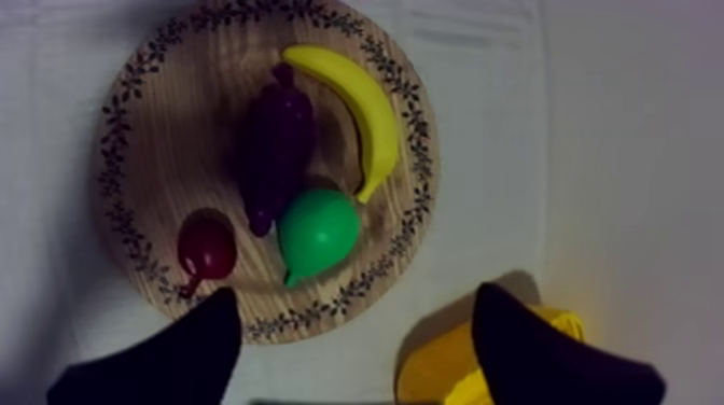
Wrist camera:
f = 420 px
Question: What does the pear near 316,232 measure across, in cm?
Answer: 6.3 cm, roughly.

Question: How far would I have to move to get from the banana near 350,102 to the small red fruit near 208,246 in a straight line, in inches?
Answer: That's roughly 6.3 in.

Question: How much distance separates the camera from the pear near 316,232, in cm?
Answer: It's about 30.1 cm away.

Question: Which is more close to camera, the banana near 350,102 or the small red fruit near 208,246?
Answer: The small red fruit, it seems.

